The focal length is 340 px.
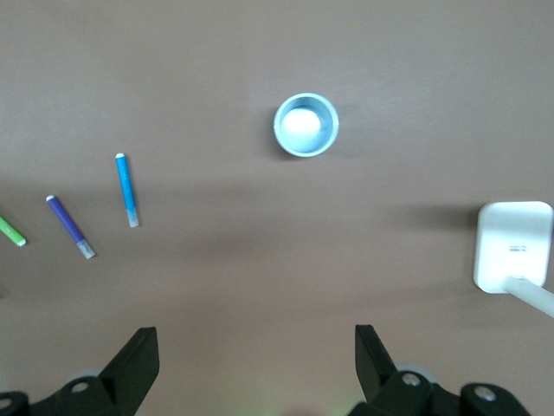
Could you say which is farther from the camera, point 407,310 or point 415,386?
point 407,310

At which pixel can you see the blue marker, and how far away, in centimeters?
(126, 189), 59.6 centimeters

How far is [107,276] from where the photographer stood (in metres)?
0.643

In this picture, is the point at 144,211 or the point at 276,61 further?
the point at 144,211

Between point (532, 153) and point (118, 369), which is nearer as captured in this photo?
point (118, 369)

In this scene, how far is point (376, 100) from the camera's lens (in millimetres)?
564

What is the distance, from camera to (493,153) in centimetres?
57.5

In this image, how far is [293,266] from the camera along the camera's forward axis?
62.8 centimetres

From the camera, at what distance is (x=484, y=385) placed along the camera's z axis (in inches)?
3.85

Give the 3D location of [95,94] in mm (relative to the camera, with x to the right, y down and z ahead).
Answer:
(-318, -200, 575)

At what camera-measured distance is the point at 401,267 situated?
62.2cm

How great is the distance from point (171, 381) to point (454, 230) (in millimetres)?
632

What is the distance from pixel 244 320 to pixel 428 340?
0.361 metres

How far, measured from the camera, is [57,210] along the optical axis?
0.605 metres

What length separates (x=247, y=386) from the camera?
2.243 ft

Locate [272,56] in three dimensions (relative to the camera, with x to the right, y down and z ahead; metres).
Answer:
(-0.011, -0.253, 0.555)

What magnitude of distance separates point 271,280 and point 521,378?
21.10 inches

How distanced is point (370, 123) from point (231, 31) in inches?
10.94
